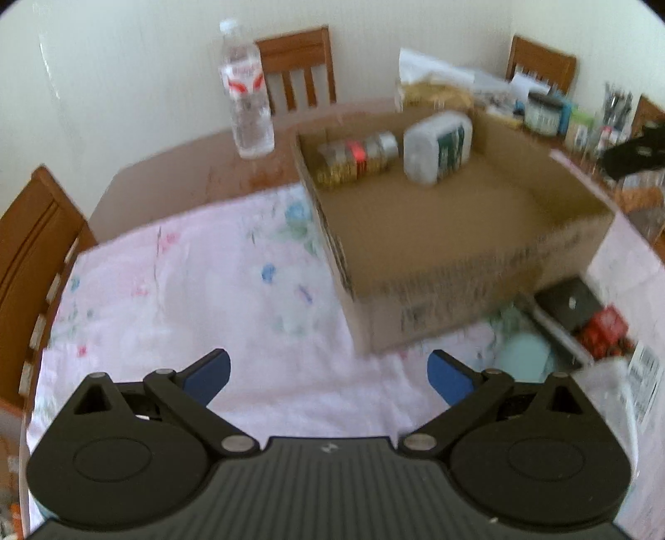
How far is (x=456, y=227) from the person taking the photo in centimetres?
27.4

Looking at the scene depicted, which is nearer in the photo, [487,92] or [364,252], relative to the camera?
[364,252]

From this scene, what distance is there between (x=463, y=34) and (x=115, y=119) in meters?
1.537

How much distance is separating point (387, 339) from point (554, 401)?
13.1cm

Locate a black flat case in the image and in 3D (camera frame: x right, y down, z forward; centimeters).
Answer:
(572, 301), at (21.3, 2.0, 21.0)

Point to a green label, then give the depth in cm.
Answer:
(444, 148), 28.8 cm

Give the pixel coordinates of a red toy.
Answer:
(605, 332)

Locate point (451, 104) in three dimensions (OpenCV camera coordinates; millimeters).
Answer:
(207, -295, 436)

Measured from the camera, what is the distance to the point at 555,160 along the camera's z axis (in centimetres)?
23.6

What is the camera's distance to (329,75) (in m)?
0.991

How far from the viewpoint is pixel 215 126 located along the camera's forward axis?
3.568ft

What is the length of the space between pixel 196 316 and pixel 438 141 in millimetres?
286

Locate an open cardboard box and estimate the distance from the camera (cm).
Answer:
(478, 270), 16.8 cm

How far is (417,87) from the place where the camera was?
0.442 m

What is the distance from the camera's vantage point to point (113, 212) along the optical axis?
1.356 feet

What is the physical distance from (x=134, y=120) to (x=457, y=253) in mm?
1292

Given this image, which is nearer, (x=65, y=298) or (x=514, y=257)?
(x=514, y=257)

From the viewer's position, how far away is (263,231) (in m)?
0.318

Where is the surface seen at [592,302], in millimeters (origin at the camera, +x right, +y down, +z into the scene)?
(241, 21, 206)

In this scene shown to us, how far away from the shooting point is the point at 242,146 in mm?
431

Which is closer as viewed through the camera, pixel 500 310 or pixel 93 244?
pixel 500 310
